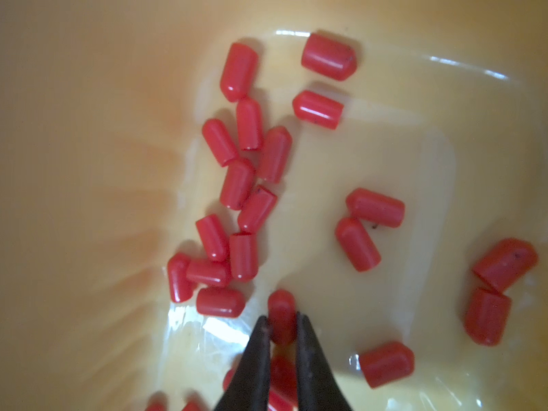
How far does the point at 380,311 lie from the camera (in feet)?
0.301

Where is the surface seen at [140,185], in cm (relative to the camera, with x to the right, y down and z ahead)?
(-4.6, -0.7, 8.1)

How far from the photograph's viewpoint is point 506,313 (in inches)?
3.12

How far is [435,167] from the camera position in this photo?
3.27 inches

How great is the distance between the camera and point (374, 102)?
0.084 metres

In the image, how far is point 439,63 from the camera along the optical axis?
7.9 centimetres

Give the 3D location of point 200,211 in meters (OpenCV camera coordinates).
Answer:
(-0.031, 0.002, 0.100)

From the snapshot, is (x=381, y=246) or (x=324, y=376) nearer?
(x=324, y=376)

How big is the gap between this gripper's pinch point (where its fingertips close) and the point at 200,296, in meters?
0.036

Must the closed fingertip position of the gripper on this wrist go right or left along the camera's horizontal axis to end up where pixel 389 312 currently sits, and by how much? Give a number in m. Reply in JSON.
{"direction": "right", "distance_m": 0.043}

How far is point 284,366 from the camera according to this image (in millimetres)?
94

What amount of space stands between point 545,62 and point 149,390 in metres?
0.193

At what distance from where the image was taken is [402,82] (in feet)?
0.269

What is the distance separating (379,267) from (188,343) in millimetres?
90

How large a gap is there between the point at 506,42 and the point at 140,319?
0.161 meters

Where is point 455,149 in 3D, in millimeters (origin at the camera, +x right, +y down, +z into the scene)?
(66, -19, 81)

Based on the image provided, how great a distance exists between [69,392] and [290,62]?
0.129m

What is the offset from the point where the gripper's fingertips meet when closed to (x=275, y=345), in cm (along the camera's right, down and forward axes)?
(-0.3, 0.5, -0.1)

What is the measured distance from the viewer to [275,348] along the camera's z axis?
96mm

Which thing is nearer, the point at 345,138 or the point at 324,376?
the point at 324,376

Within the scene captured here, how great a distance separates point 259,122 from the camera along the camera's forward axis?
0.088 meters

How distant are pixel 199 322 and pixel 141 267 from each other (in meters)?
0.035

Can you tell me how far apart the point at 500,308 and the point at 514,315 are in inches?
0.44

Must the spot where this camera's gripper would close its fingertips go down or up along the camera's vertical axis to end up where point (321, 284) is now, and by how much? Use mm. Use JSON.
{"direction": "up", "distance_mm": 19}
